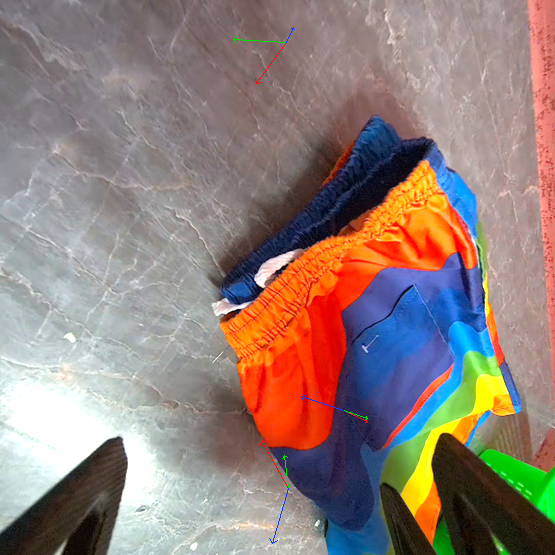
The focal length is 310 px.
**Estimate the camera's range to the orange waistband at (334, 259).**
174 millimeters.

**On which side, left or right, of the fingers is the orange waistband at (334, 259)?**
Right.

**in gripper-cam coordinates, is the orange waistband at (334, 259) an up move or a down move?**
Up.

